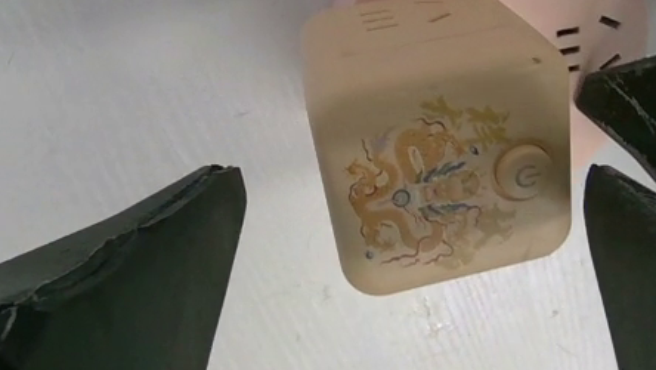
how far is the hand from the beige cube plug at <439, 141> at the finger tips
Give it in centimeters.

1.4 cm

